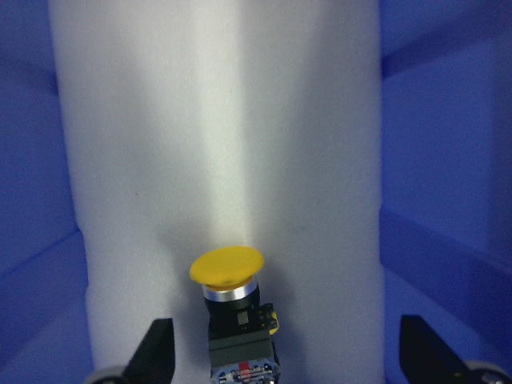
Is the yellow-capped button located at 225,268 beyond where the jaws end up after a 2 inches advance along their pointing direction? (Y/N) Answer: N
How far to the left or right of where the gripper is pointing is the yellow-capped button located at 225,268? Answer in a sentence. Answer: The left/right gap between the gripper fingers and the yellow-capped button located at 225,268 measures 1.1 inches left.
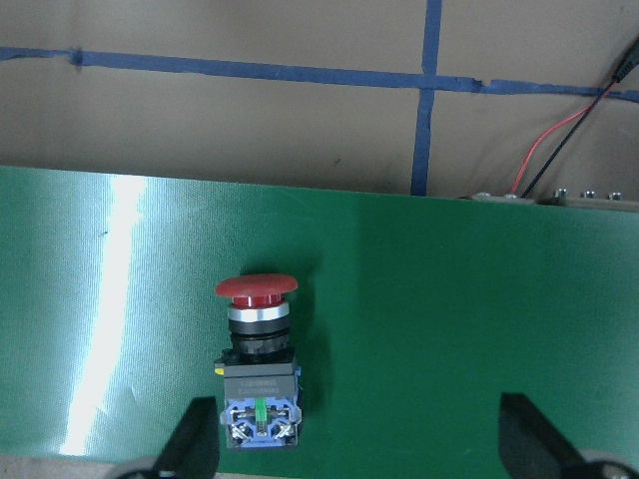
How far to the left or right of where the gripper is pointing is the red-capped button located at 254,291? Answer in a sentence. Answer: The left/right gap between the gripper fingers and the red-capped button located at 254,291 measures 1.7 inches left.
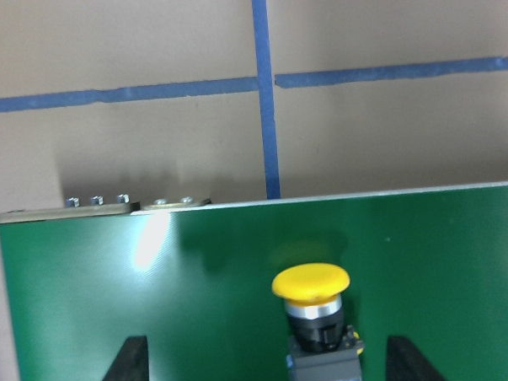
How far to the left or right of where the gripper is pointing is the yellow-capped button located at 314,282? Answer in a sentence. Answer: The left/right gap between the gripper fingers and the yellow-capped button located at 314,282 measures 1.0 inches right.
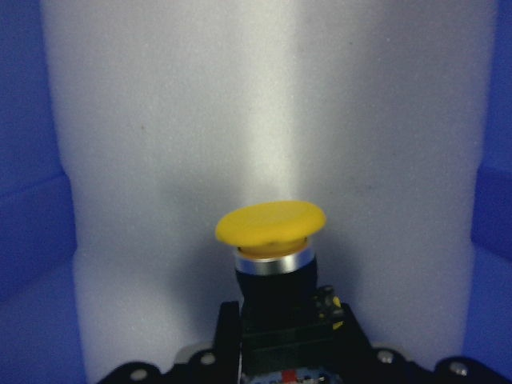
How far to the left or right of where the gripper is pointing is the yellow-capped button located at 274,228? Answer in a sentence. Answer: The left/right gap between the gripper fingers and the yellow-capped button located at 274,228 measures 0.2 inches left.
